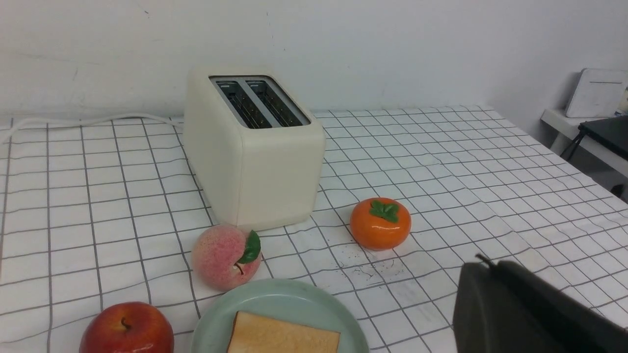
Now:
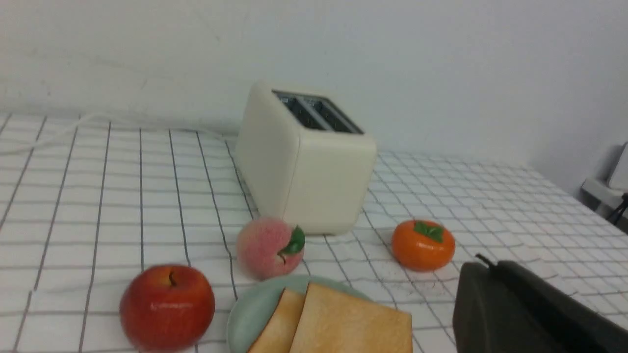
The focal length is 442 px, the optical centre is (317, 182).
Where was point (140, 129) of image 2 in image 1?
[81, 125]
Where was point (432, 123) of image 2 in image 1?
[388, 79]
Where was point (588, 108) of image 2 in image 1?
[544, 43]
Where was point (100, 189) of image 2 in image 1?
[46, 208]
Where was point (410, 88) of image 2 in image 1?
[361, 47]
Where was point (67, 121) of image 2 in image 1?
[1, 129]
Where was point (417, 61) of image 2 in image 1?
[366, 19]
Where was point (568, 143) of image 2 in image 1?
[526, 80]
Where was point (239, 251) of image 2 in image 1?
[196, 266]
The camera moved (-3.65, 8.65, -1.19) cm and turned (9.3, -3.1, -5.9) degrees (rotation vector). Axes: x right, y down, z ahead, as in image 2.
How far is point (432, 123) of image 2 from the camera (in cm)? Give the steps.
Match in image 1: (388, 79)
Lens distortion: small
With the camera's turn undone = (388, 79) rotated by (-9.3, 3.1, 5.9) degrees = (417, 161)
Shift in y = 161 - 123 = 38 px
Pixels from centre = 161 - 182 = -21 px
Depth = (focal length * move down - pixels from centre * move ahead) / shift = (442 * 8.65 - (-21) * (-1.19)) / 38 = (3823.3 - 24.99) / 38 = 3798.31 / 38 = 100.0 cm
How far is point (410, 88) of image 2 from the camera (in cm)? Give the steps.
Match in image 1: (361, 47)
Lens distortion: small
With the camera's turn undone = (361, 47) rotated by (-9.3, 3.1, 5.9) degrees = (393, 128)
Shift in y = 128 - 88 = 40 px
Pixels from centre = 128 - 182 = -54 px
Depth = (focal length * move down - pixels from centre * move ahead) / shift = (442 * 8.65 - (-54) * (-1.19)) / 40 = (3823.3 - 64.26) / 40 = 3759.04 / 40 = 94.0 cm
